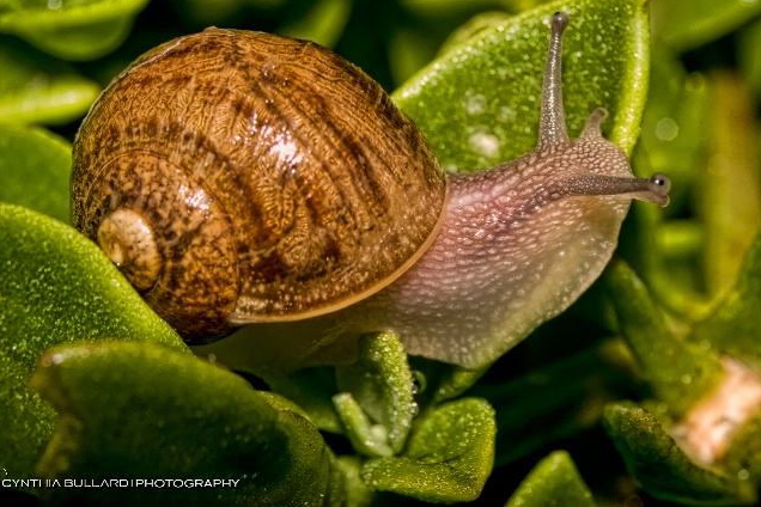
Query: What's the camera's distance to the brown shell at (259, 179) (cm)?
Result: Maybe 10.2 centimetres.
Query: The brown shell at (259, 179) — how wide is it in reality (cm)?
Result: I'd put it at 2.5 centimetres.
